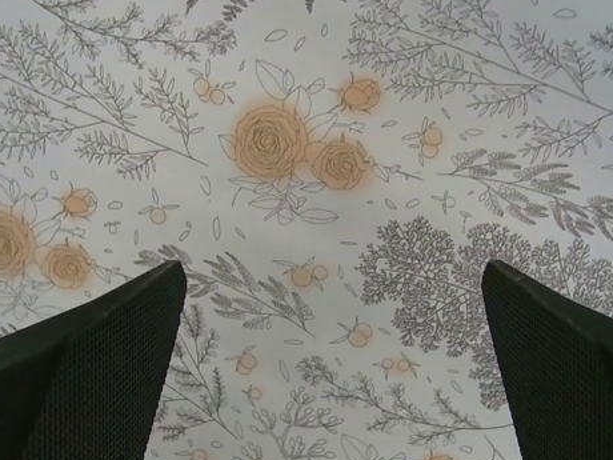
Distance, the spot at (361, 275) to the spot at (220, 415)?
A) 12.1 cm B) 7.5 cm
A
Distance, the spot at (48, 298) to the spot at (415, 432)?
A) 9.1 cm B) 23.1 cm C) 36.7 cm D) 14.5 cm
B
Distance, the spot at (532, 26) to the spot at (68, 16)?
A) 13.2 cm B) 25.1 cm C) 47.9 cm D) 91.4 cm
B
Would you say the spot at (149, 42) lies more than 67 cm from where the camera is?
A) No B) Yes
A
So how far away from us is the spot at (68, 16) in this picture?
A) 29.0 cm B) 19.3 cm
A
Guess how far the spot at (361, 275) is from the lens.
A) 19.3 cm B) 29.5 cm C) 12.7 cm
B
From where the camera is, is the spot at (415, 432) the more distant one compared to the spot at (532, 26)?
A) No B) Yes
B
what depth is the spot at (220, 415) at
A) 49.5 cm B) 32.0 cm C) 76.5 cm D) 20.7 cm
B
